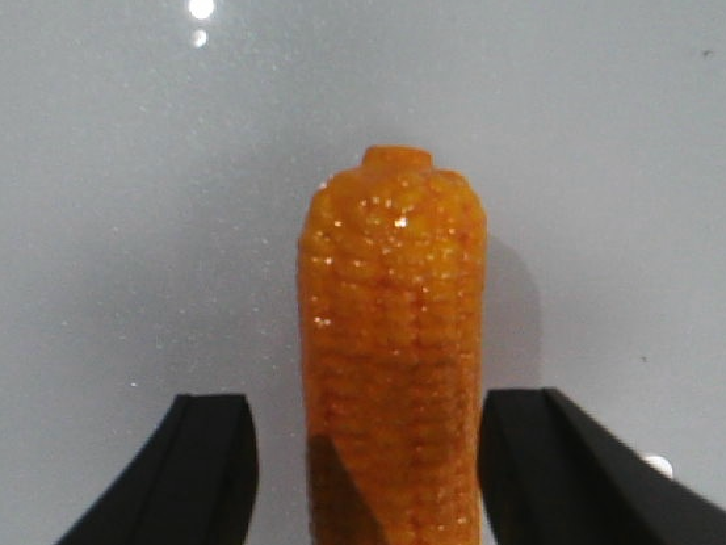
Find the depth of the surface at (x=502, y=414). Answer in metres. roughly 0.107 m
Of the surface at (x=646, y=347) and the surface at (x=619, y=510), which has the smaller depth? the surface at (x=619, y=510)
What is the distance between the camera and the surface at (x=100, y=231), in metres? roughly 0.195 m
Could you estimate how far the surface at (x=294, y=15) is from the camera, in metres? roughly 0.191 m
Let me know the depth of the surface at (x=546, y=209). Answer in metres. roughly 0.181 m
How far back from the lens is the surface at (x=558, y=109), in metres? roughly 0.181 m
